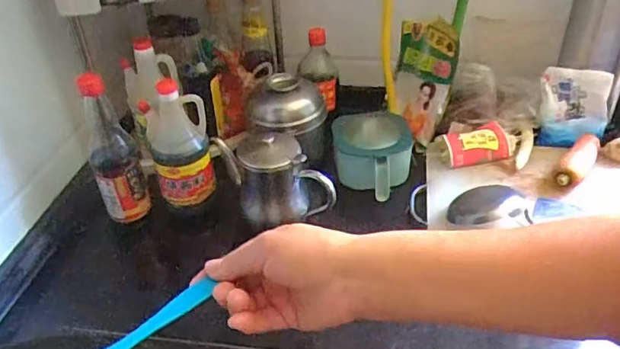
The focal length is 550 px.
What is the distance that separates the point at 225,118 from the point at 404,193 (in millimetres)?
337

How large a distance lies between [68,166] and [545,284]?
0.698 m

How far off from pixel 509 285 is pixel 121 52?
0.699 m

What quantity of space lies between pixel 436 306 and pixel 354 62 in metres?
0.757

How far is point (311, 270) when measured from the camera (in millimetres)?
354

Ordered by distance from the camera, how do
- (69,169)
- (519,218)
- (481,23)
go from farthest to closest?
(481,23) > (69,169) > (519,218)

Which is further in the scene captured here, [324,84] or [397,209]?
[324,84]

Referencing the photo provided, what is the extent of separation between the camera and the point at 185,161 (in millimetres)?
803

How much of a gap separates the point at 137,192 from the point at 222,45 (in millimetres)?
296

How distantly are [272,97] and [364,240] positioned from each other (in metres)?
0.546

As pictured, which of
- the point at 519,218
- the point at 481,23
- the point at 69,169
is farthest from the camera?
the point at 481,23

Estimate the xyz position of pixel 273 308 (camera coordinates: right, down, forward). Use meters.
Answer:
(-0.026, 0.096, 0.391)

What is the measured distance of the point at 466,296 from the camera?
340mm

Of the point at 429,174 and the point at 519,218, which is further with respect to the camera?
the point at 429,174

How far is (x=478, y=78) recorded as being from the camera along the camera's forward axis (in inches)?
37.11

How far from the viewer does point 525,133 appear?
0.916 metres

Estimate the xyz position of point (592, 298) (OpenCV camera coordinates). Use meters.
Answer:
(0.168, 0.074, 0.324)

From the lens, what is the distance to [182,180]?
0.808 m

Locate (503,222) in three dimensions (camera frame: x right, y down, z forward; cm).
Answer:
(25.8, 6.5, 73.0)

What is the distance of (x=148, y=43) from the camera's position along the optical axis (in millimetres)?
850

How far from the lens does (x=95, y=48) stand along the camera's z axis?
0.803 metres

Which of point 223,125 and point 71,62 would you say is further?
point 223,125

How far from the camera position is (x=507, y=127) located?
94.0 cm
